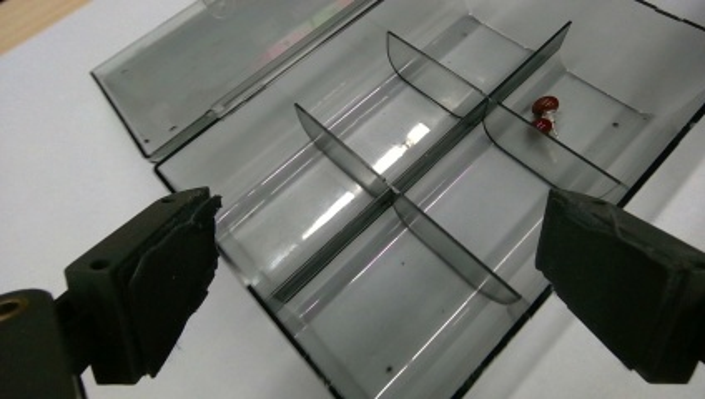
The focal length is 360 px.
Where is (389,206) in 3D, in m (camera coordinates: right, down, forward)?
(0.017, 0.003, 0.156)

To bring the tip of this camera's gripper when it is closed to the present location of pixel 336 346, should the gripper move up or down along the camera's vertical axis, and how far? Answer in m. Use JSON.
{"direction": "down", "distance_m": 0.051}

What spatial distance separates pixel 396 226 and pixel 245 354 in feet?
0.266

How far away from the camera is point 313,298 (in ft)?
0.484

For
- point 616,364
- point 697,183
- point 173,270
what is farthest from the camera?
point 697,183

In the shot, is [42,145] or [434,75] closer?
[434,75]

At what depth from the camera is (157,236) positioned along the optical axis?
0.067 metres

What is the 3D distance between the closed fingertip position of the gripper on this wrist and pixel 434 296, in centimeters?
5.2

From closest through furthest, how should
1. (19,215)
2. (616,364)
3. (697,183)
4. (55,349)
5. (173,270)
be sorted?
(55,349) < (173,270) < (616,364) < (697,183) < (19,215)

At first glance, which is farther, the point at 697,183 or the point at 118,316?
the point at 697,183

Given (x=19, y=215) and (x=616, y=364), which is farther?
(x=19, y=215)

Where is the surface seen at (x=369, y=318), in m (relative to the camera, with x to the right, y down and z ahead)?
(0.008, 0.048, 0.143)

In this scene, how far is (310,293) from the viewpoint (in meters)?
0.148

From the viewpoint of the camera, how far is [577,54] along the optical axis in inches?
6.87

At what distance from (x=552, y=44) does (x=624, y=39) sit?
27 mm

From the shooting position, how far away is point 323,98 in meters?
0.190

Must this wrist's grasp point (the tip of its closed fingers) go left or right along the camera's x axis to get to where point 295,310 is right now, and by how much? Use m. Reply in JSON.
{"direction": "left", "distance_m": 0.033}

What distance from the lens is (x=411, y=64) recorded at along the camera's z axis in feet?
0.578

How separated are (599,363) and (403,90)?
14.5 cm

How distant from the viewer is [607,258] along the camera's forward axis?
68 mm

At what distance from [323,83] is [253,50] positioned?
5.2 centimetres

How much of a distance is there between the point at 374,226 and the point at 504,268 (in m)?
0.056

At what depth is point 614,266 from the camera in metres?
0.066

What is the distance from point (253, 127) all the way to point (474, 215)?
118 mm

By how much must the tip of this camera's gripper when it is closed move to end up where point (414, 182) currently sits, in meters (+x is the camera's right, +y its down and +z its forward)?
(0.018, -0.014, 0.051)

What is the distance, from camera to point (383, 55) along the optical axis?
0.200 meters

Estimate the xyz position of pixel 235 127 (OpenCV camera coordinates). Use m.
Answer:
(-0.061, -0.038, 0.189)
